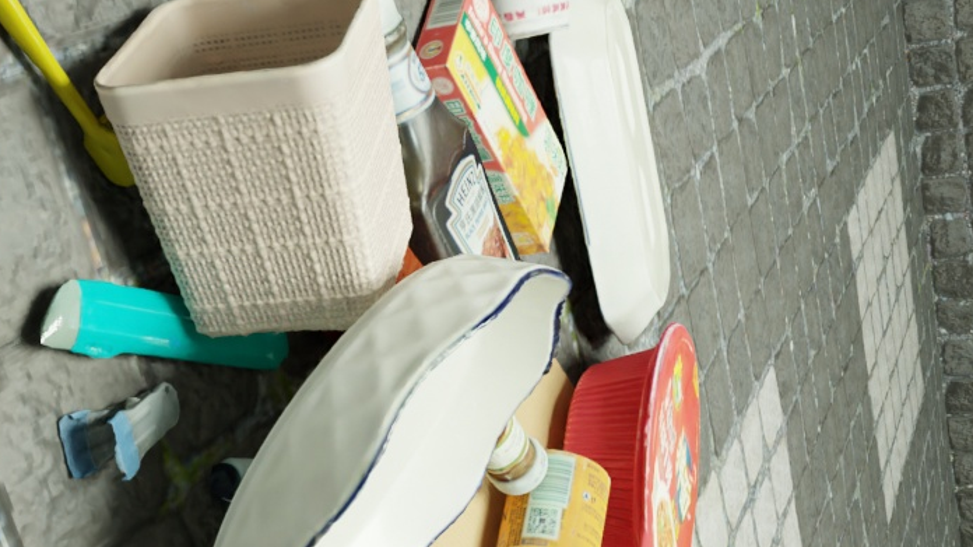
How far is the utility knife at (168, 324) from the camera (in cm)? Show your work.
Edge pixels: (46, 309), (287, 355)
Real size across the line of sight ≈ 9.6 cm
Apparent size = √((287 - 46)² + (355 - 309)²) = 245 px
Focal length ≈ 1280 px
Depth = focal length × real size / apparent size = 1280 × 9.6 / 245 = 50.2 cm
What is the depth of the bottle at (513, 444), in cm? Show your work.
Edge pixels: (401, 275), (537, 482)
Real size across the line of sight ≈ 12.4 cm
Apparent size = √((537 - 401)² + (482 - 275)²) = 248 px
Depth = focal length × real size / apparent size = 1280 × 12.4 / 248 = 64.0 cm
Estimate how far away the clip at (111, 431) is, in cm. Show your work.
Edge pixels: (63, 452), (180, 415)
Real size across the line of sight ≈ 4.6 cm
Apparent size = √((180 - 63)² + (452 - 415)²) = 123 px
Depth = focal length × real size / apparent size = 1280 × 4.6 / 123 = 47.9 cm
